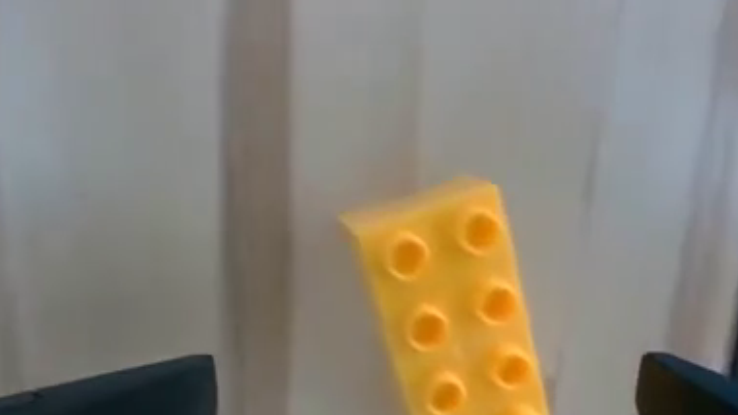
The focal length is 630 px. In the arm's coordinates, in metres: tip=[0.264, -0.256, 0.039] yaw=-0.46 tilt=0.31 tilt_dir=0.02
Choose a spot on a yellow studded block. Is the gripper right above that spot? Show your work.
Yellow studded block: pixel (449, 332)
Going straight down, the gripper lands at: (395, 348)
Error right in the image: about 0.012 m
Error up in the image: about 0.003 m
Image right, in the arm's axes = (cos(yaw), sin(yaw)) = (cos(-0.46), sin(-0.46)) = (0.896, -0.444)
Image up, in the arm's axes = (-sin(yaw), cos(yaw)) = (0.444, 0.896)
Move = error right * image right + error up * image up = 0.012 * (0.896, -0.444) + 0.003 * (0.444, 0.896) = (0.012, -0.003) m
Goal = tip + move = (0.264, -0.256) + (0.012, -0.003) = (0.276, -0.259) m
Length of the move = sqrt(0.012^2 + (-0.003)^2) = 0.012 m
Lined up (within 0.02 m)? 0.012 < 0.02, so yes
